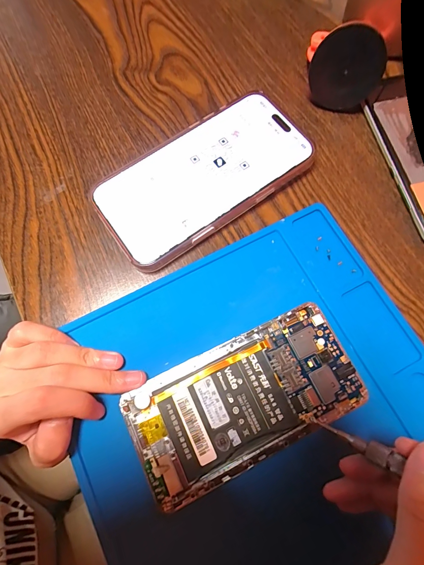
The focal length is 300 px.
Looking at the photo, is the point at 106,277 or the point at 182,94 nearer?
the point at 106,277

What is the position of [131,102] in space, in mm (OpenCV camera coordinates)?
(-70, -155, 259)

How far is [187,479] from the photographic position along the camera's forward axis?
0.567ft

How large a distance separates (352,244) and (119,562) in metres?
0.249

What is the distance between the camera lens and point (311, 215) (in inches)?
8.92

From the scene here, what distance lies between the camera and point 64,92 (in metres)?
0.263

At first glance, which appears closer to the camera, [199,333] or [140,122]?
[199,333]

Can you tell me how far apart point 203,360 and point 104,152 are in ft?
0.609

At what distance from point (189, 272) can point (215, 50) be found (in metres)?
0.220

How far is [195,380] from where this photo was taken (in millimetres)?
187

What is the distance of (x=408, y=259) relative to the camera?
220mm

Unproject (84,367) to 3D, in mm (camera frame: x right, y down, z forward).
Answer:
(-78, 52, 183)

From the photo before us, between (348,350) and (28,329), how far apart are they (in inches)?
8.06

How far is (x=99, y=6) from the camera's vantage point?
11.59 inches

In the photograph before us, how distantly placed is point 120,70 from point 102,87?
0.024 metres

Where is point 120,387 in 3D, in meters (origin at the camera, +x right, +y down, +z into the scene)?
(-0.056, 0.064, 0.183)

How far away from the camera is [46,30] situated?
28.3 cm

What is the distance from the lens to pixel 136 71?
26.8cm

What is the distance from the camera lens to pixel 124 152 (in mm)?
246

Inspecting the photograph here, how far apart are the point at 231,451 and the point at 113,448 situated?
0.241ft

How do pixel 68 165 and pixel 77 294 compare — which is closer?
pixel 77 294

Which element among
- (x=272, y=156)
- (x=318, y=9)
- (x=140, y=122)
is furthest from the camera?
(x=318, y=9)

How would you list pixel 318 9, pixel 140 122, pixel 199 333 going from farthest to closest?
pixel 318 9 > pixel 140 122 > pixel 199 333
